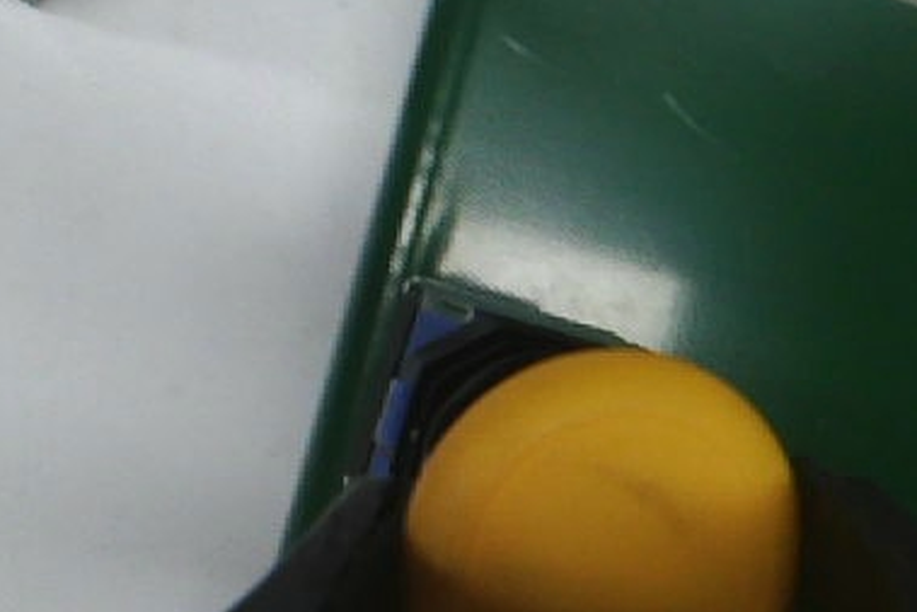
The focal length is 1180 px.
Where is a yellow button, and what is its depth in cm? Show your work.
Position in the image: (603, 516)
Endpoints: (407, 550), (794, 550)
Apparent size = 794 - 407 = 387 px
True size ≈ 3.8 cm
Depth = focal length × true size / apparent size = 1180 × 3.8 / 387 = 11.6 cm
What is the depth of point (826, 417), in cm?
23.3
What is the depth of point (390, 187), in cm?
21.9
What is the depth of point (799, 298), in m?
0.23
